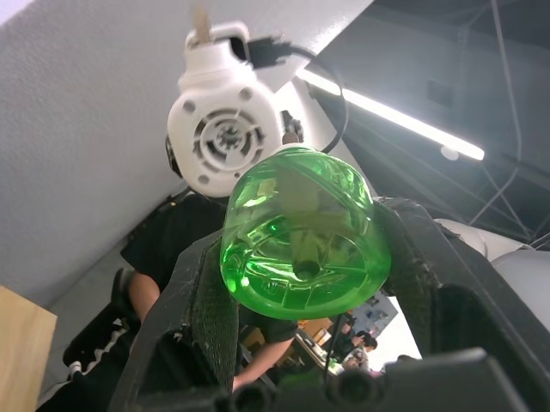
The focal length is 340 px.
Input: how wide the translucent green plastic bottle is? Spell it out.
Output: Four centimetres.
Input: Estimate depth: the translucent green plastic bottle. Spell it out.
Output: Nine centimetres.
